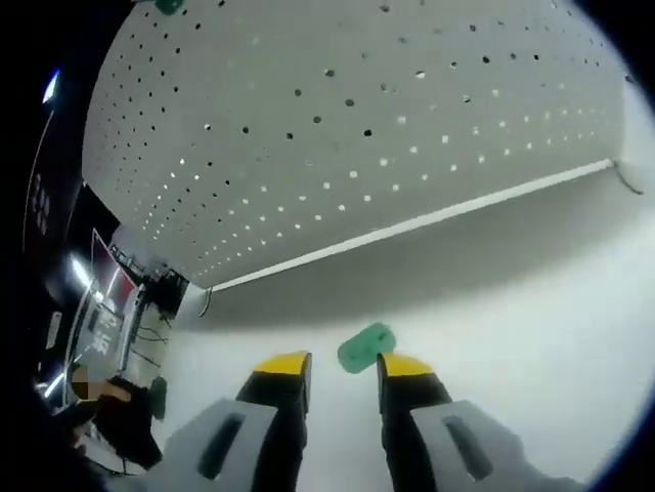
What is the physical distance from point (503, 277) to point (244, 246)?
0.264 m

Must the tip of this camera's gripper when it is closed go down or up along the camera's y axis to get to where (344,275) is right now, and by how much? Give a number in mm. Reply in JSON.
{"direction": "up", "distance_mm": 33}

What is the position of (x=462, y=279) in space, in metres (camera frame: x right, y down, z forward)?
(0.090, 0.020, 0.143)

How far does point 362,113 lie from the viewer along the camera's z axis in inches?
4.85

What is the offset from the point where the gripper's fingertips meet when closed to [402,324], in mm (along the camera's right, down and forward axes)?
(34, -2, 21)

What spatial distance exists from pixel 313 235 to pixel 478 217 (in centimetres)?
16.1

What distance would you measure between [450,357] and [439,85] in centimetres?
17.7

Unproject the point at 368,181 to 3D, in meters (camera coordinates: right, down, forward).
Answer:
(0.022, -0.056, 0.166)

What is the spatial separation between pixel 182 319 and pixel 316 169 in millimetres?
462

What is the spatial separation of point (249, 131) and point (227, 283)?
10.95 inches

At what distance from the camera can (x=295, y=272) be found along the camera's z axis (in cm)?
25.4

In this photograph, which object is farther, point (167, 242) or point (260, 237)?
point (167, 242)

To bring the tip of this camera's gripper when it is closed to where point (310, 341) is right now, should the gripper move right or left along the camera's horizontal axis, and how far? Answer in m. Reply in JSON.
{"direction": "left", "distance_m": 0.039}

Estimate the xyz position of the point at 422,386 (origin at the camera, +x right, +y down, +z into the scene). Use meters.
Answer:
(0.035, 0.058, 0.075)

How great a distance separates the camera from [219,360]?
23.1 centimetres

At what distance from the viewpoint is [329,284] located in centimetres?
21.3

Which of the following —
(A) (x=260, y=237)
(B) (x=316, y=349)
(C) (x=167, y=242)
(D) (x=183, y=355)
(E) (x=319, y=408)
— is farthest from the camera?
(D) (x=183, y=355)

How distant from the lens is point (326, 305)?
0.648 ft

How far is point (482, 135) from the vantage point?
119mm

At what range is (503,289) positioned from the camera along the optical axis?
11.9cm

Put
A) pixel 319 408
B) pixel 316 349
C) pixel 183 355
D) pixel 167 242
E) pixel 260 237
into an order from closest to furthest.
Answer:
pixel 319 408 → pixel 316 349 → pixel 260 237 → pixel 167 242 → pixel 183 355

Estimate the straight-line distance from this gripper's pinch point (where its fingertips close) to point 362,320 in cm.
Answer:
4.2

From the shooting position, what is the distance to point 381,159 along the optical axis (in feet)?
0.491

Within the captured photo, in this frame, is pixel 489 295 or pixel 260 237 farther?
pixel 260 237

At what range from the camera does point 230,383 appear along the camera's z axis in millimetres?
195

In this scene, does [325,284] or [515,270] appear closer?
[515,270]
